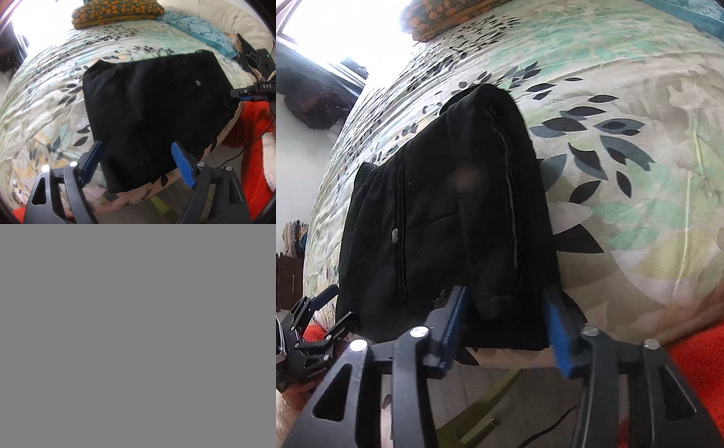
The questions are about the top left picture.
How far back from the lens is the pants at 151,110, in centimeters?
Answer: 15.6
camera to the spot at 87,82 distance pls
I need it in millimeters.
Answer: 201
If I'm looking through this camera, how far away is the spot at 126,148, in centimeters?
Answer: 13.3
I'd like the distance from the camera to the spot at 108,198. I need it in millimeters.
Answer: 118
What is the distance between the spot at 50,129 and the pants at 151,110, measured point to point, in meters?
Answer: 0.210
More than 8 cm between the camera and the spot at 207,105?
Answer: Yes.
